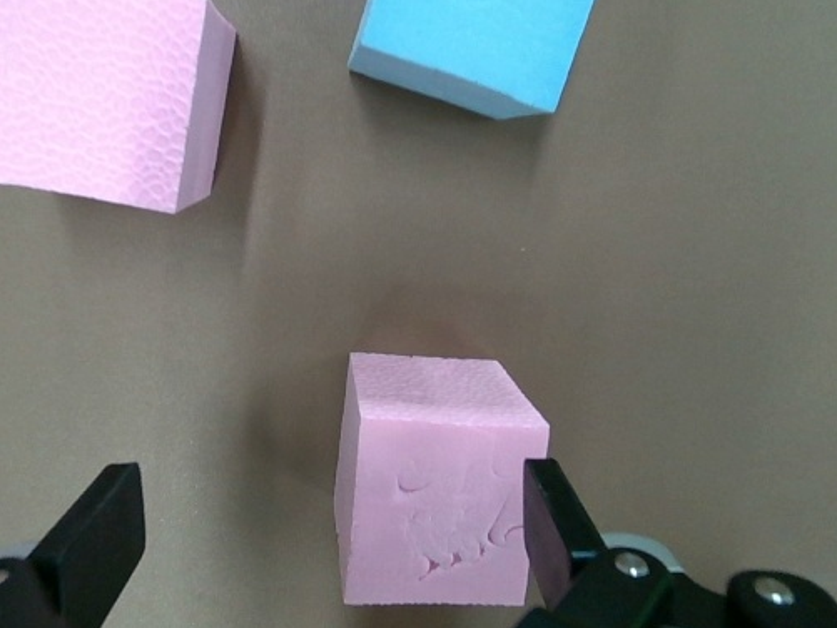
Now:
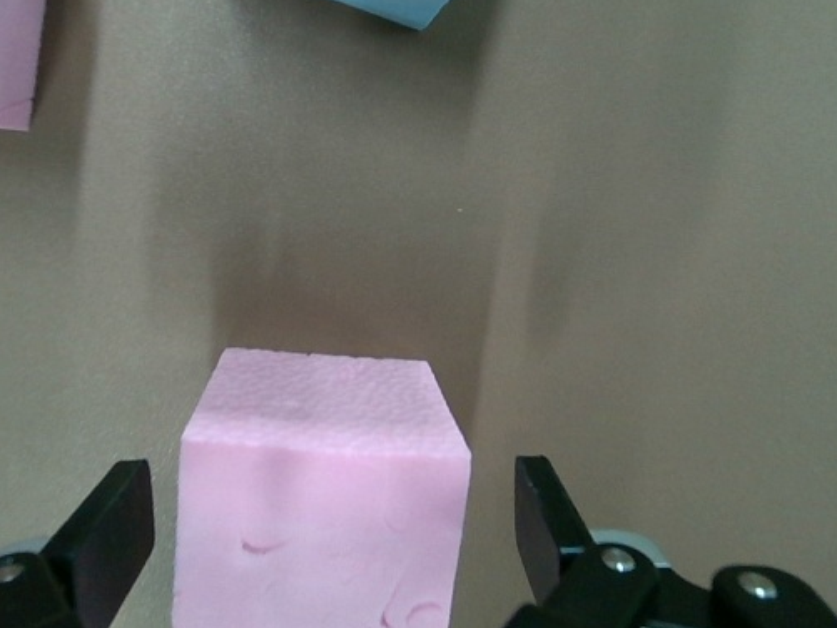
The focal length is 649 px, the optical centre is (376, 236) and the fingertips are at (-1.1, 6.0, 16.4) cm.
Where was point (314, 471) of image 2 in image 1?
[446, 437]
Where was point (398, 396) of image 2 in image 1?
[486, 386]
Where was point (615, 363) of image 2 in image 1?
[637, 361]
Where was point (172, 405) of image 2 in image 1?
[316, 393]
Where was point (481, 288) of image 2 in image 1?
[538, 306]
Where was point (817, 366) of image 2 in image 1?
[786, 363]
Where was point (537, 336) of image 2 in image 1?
[578, 343]
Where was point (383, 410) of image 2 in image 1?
[480, 396]
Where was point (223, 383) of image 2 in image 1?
[364, 379]
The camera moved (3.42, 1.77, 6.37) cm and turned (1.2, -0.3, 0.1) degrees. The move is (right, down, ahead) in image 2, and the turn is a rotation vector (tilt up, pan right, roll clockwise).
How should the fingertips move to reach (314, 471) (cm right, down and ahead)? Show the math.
In image 1: (446, 437)
Lens distortion: small
With the camera's turn undone = (446, 437) rotated by (-1.2, 0.3, -0.1) degrees = (450, 452)
Disparity in x = 450 - 314 = 136 px
Pixels from centre = 450 - 376 = 74 px
Depth = (focal length * move right - pixels from centre * move ahead) / disparity = (649 * 3.42 - 74 * 6.37) / 136 = (2219.58 - 471.38) / 136 = 1748.2 / 136 = 12.9 cm
Right of the camera = (x - centre x) * depth / focal length = (314 - 376) * 12.9 / 649 = -1.2 cm
Down from the camera = (y - centre y) * depth / focal length = (471 - 236) * 12.9 / 649 = 4.7 cm
Offset = (right, down, depth) - fingertips = (-1.2, 4.7, 12.9) - (-1.1, 6.0, 16.4) = (-0.1, -1.3, -3.5) cm
Between the fingers? maybe
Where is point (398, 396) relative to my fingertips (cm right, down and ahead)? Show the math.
In image 1: (486, 386)
Lens distortion: small
With the camera's turn undone = (486, 386) rotated by (-1.2, 0.3, -0.1) degrees = (490, 400)
Disparity in x = 490 - 398 = 92 px
Pixels from centre = 490 - 376 = 114 px
Depth = (focal length * move right - pixels from centre * move ahead) / disparity = (649 * 3.42 - 114 * 6.37) / 92 = (2219.58 - 726.18) / 92 = 1493.4 / 92 = 16.2 cm
Right of the camera = (x - centre x) * depth / focal length = (398 - 376) * 16.2 / 649 = 0.5 cm
Down from the camera = (y - centre y) * depth / focal length = (396 - 236) * 16.2 / 649 = 4.0 cm
Offset = (right, down, depth) - fingertips = (0.5, 4.0, 16.2) - (-1.1, 6.0, 16.4) = (1.6, -2.0, -0.2) cm
Between the fingers? no
